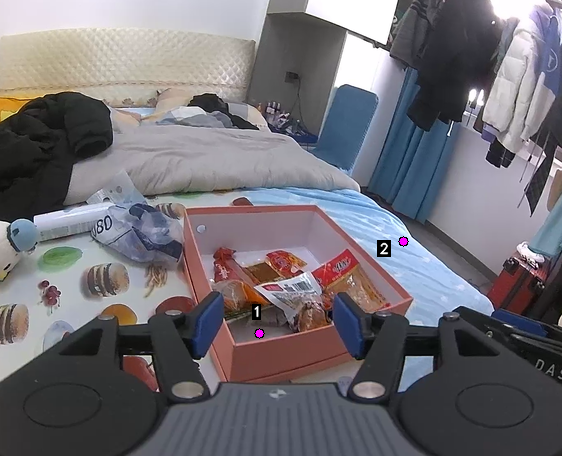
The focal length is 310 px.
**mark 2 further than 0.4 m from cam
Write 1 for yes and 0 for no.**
1

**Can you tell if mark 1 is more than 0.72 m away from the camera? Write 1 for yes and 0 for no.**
0

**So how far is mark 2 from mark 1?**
0.608 m.

